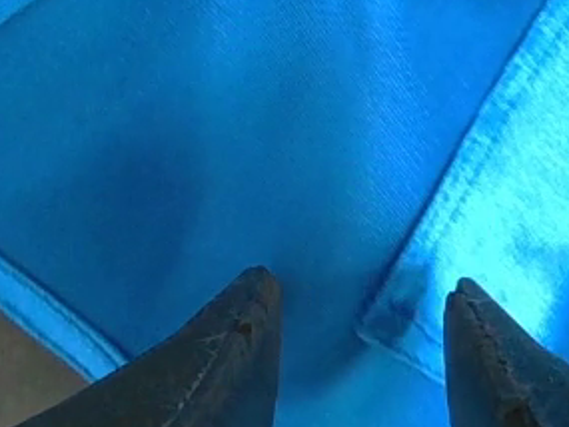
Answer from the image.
Q: nearer the camera? the spot at pixel (32, 2) or the spot at pixel (434, 186)
A: Comparing how far the spot at pixel (32, 2) and the spot at pixel (434, 186) are from the camera, the nearer is the spot at pixel (32, 2).
Q: Could you figure out which of the spot at pixel (418, 374) and the spot at pixel (156, 214) is farther away?
A: Between the spot at pixel (418, 374) and the spot at pixel (156, 214), the greater distance from the camera belongs to the spot at pixel (418, 374).
Q: What distance separates the spot at pixel (298, 180) from the camera in inches?
A: Seen from the camera, the spot at pixel (298, 180) lies at a depth of 6.0 in.
Q: dist the spot at pixel (434, 186) to the spot at pixel (484, 162) in inches?
A: The distance separating the spot at pixel (434, 186) and the spot at pixel (484, 162) is roughly 0.4 in.
